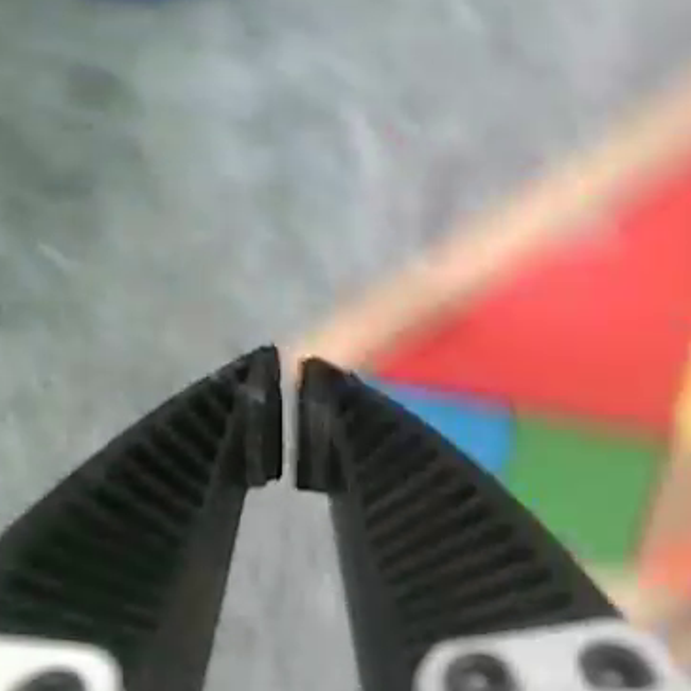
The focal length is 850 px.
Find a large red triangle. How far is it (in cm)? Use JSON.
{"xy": [582, 334], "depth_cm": 18.4}
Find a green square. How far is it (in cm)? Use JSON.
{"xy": [585, 478], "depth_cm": 19.1}
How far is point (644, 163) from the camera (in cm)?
18.1
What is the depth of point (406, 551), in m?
0.089
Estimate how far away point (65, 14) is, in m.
0.170
